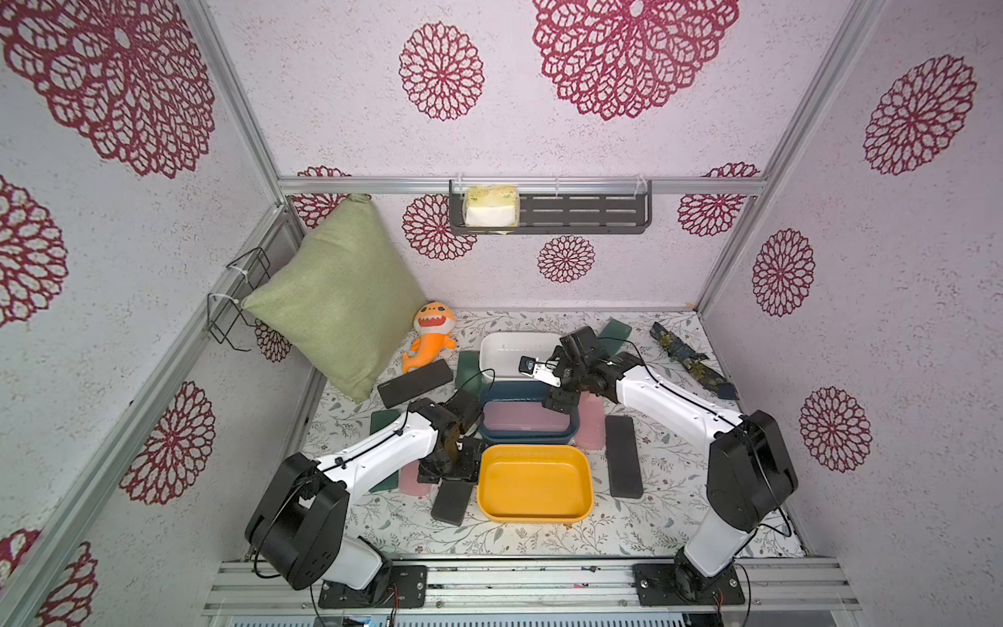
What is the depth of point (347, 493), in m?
0.439
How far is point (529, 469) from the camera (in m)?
0.906
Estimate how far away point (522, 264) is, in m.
1.167
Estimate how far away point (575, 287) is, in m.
1.236
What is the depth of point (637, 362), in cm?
64.2
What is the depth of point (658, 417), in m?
0.579
